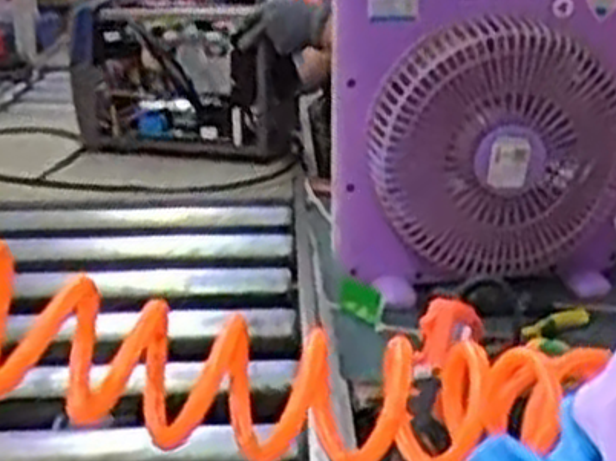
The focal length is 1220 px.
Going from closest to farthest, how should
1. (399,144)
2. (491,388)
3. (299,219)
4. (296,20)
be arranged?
(491,388) < (399,144) < (299,219) < (296,20)

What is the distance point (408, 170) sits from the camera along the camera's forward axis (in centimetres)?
119.8

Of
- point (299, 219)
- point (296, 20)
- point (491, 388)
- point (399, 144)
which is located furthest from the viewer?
point (296, 20)

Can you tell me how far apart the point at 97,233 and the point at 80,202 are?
11.8 cm

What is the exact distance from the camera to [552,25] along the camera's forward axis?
121.3 centimetres

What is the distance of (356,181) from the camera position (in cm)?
125.9

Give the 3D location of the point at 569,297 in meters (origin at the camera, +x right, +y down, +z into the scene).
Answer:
(0.271, 0.070, 1.257)

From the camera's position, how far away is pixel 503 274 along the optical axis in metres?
1.24

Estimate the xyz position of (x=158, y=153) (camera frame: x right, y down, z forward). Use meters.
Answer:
(-0.235, -0.120, 1.934)

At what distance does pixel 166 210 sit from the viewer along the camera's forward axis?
172.7cm

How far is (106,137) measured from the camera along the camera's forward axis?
1977 mm

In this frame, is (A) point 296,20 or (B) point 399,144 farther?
(A) point 296,20

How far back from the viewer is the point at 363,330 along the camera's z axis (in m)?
1.20

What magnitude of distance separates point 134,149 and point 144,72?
0.16 metres

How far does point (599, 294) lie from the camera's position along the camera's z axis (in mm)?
1285

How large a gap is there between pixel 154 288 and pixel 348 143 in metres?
0.32

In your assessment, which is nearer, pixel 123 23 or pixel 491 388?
pixel 491 388

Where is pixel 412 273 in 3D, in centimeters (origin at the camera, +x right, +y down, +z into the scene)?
(11.1, 4.5, 128.8)

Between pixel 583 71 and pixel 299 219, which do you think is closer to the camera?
pixel 583 71

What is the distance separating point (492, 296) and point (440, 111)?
0.617 ft

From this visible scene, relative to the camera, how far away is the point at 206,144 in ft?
6.57

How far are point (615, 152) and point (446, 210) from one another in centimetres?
19.7

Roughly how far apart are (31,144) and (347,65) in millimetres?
908
